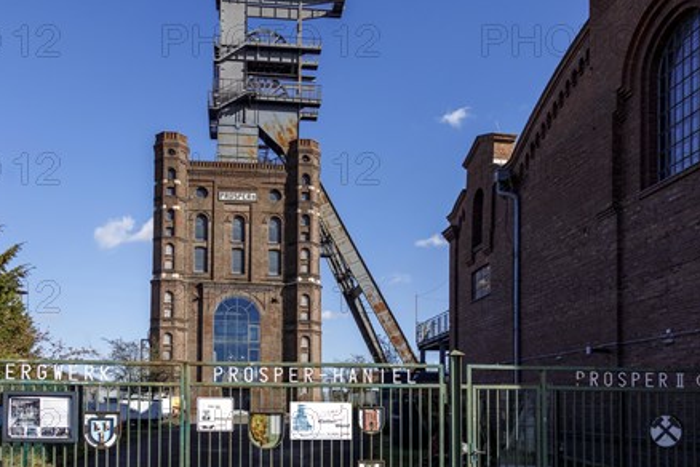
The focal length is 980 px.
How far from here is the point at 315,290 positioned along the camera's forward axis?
233 ft

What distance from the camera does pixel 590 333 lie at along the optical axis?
70.4 ft

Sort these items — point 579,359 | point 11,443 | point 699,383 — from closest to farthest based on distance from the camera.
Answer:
point 11,443
point 699,383
point 579,359

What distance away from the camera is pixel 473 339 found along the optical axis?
33522 mm

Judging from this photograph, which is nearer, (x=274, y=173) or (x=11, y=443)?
(x=11, y=443)

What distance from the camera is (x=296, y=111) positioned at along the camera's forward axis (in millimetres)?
76030

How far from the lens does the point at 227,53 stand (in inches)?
2931

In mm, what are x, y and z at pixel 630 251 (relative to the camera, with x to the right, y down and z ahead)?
(5531, 360, 19485)

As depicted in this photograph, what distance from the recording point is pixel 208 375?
61.8 metres

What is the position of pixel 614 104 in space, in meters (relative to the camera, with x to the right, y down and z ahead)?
(5.51, -2.69, 20.51)

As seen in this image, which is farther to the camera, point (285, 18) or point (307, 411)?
point (285, 18)

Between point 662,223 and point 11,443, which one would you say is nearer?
point 11,443

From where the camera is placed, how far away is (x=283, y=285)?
71601 mm

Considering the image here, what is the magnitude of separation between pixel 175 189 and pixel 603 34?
5049 centimetres

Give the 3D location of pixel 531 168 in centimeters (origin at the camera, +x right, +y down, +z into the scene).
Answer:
(488, -174, 2642)

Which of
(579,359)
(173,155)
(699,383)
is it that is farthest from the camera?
(173,155)

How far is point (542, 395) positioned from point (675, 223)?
18.4 feet

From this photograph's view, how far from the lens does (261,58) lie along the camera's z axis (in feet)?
248

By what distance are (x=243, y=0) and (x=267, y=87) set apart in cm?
735

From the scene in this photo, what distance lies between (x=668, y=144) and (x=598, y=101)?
9.93 feet

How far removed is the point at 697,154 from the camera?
17.4 m

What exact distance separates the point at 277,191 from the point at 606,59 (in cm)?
5238

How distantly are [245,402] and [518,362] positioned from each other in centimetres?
3654
